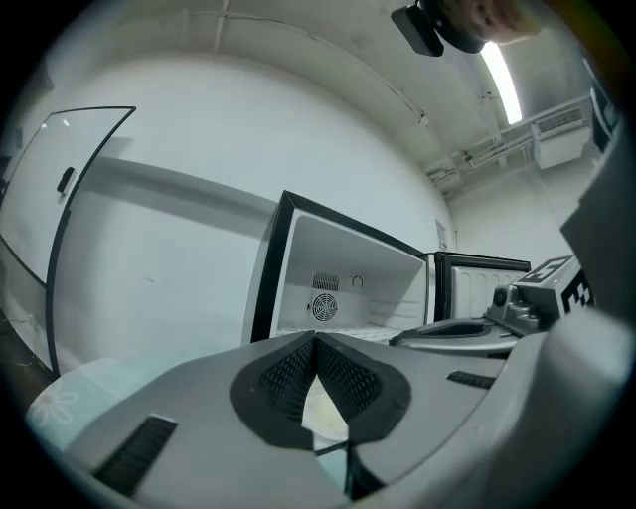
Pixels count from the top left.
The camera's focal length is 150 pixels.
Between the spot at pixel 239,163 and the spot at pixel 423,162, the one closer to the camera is the spot at pixel 239,163.
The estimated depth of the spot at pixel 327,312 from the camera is 419 mm.
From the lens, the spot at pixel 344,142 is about 1120 mm away.
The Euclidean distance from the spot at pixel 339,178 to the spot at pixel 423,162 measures 2235 mm.
